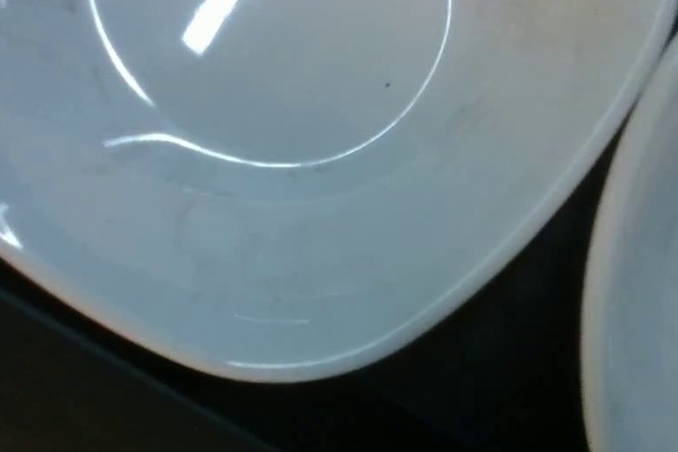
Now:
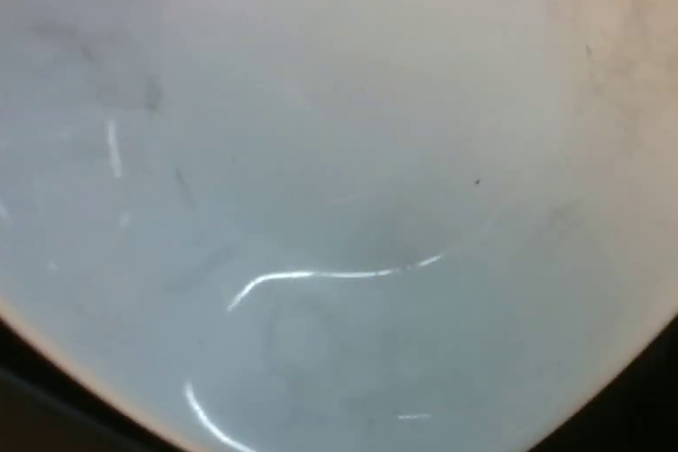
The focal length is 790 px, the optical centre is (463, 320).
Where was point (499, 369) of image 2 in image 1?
[403, 255]
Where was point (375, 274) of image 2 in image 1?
[286, 174]
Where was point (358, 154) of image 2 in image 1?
[265, 56]
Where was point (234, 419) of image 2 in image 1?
[135, 293]
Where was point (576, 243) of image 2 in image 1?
[478, 137]
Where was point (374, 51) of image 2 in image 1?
out of view
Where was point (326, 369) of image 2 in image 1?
[234, 258]
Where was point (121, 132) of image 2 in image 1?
[36, 26]
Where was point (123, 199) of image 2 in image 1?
[35, 87]
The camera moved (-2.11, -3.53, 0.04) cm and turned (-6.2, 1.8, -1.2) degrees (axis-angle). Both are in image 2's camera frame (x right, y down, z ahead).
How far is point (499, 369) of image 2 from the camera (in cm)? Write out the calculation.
In image 1: (403, 255)
Lens distortion: small
Corrected for the turn = (403, 255) rotated by (6.2, -1.8, 1.2) degrees = (379, 166)
Parallax in y = 166 − 369 = -203 px
Pixels from centre = 166 − 320 = -154 px
Depth = (focal length × move down − pixels from centre × move ahead) / parallax = (790 × (-3.53) − (-154) × 0.04) / (-203) = (-2788.7 − (-6.16)) / (-203) = -2782.54 / (-203) = 13.7 cm
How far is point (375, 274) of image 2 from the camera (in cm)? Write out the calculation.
In image 1: (286, 174)
Lens distortion: small
Corrected for the turn = (286, 174) rotated by (6.2, -1.8, 1.2) degrees = (259, 78)
Parallax in y = 78 − 274 = -196 px
Pixels from centre = 78 − 320 = -242 px
Depth = (focal length × move down − pixels from centre × move ahead) / parallax = (790 × (-3.53) − (-242) × 0.04) / (-196) = (-2788.7 − (-9.68)) / (-196) = -2779.02 / (-196) = 14.2 cm
